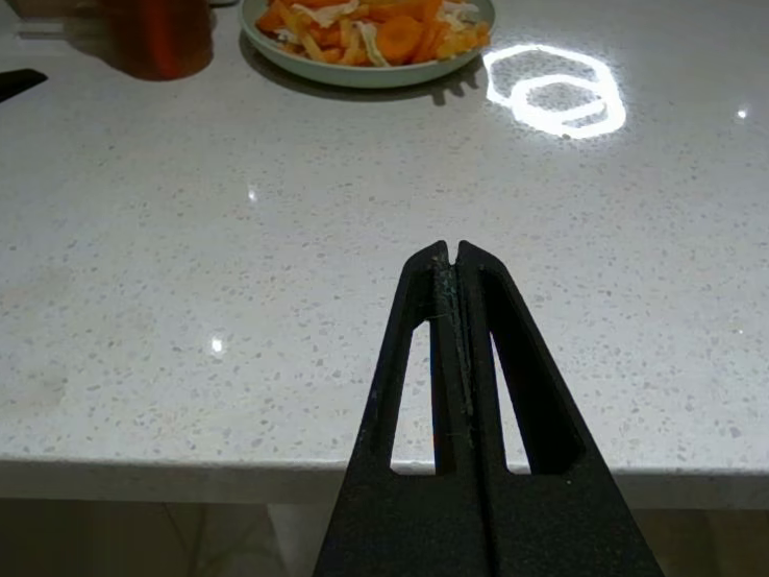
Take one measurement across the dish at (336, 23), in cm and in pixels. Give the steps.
True size ≈ 19.3 cm
Edge pixels: (241, 23), (494, 23)
Apparent size = 494 − 241 = 253 px
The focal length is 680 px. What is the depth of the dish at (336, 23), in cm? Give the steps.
Depth = focal length × true size / apparent size = 680 × 19.3 / 253 = 51.9 cm
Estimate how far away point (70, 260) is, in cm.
36.3
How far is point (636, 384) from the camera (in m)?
0.32
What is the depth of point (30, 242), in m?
0.37
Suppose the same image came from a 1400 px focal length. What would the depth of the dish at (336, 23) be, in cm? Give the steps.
Depth = focal length × true size / apparent size = 1400 × 19.3 / 253 = 106.8 cm
